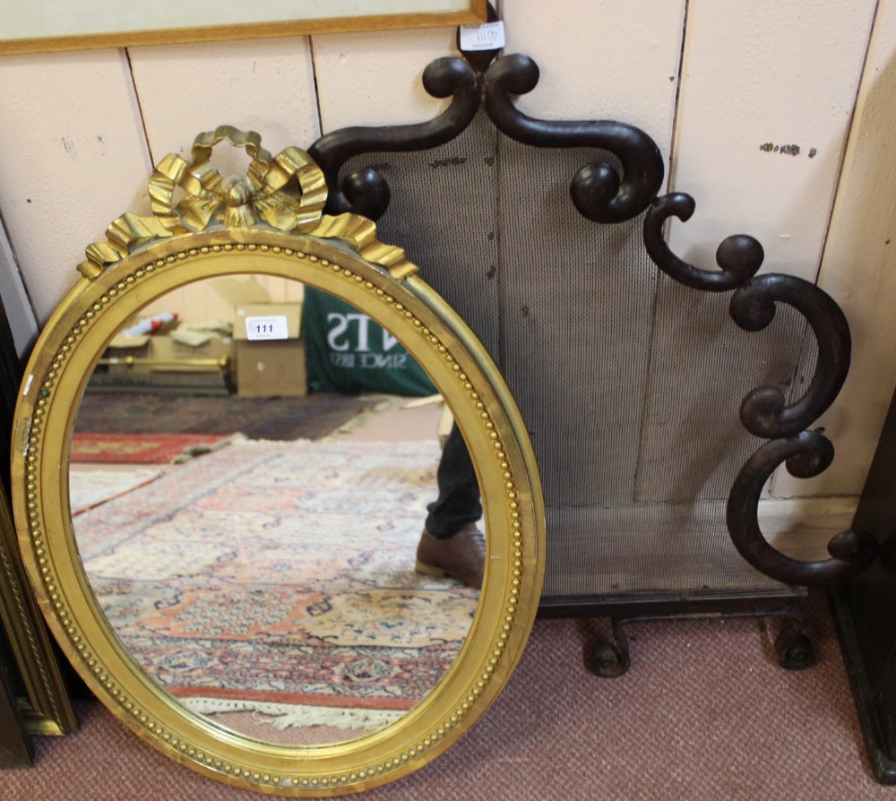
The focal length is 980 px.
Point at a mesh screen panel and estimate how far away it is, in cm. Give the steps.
Position in the image: (595, 362)
Opposite edges: (455, 140), (742, 588)
Span in the image = sqrt((742 - 455)**2 + (588 - 140)**2) = 532 px
Real span ~ 60.1 cm
Distance from the camera = focal length * real span / span in the image = 980 * 60.1 / 532 = 110.7 cm
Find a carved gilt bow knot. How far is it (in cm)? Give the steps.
Position in the image: (239, 203)
Opposite edges: (116, 219), (403, 252)
Span in the image = sqrt((403 - 116)**2 + (252 - 219)**2) = 289 px
Real span ~ 28.9 cm
Distance from the camera = focal length * real span / span in the image = 980 * 28.9 / 289 = 98.0 cm
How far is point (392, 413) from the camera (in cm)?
110.3
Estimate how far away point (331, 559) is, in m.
1.164
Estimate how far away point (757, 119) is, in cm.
100.0
